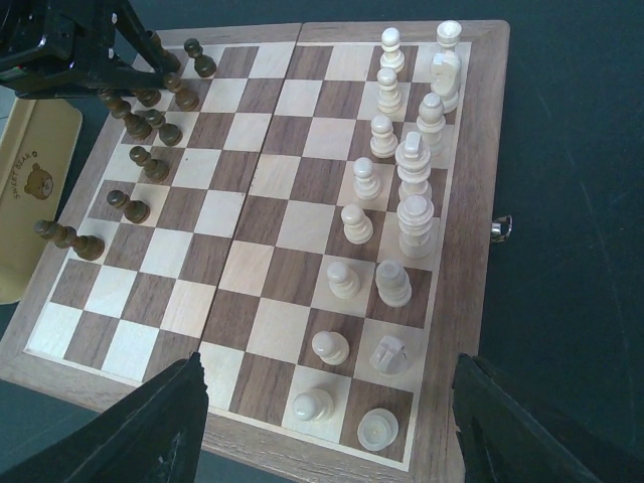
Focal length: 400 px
**What depth does the camera see the spot at pixel (323,206) at?
A. 143 mm
B. 232 mm**
B. 232 mm

**What depth does the camera see the spot at pixel (533,405) at?
A. 145 mm
B. 697 mm
C. 318 mm
D. 66 mm**
D. 66 mm

**What depth does the camera see the spot at pixel (300,112) at?
A. 136 mm
B. 501 mm
C. 261 mm
D. 961 mm**
C. 261 mm

**What depth does the camera see the spot at pixel (557,350) at?
A. 329 mm
B. 198 mm**
B. 198 mm

**What depth does the camera see the spot at pixel (68,43) at?
A. 42 mm
B. 431 mm
C. 91 mm
D. 198 mm**
D. 198 mm

**What depth does the camera see the spot at pixel (597,343) at?
A. 378 mm
B. 195 mm**
B. 195 mm

**Please give distance of the spot at pixel (323,206) from the spot at pixel (597,343).
A. 314 mm
B. 159 mm
C. 1229 mm
D. 621 mm**
B. 159 mm

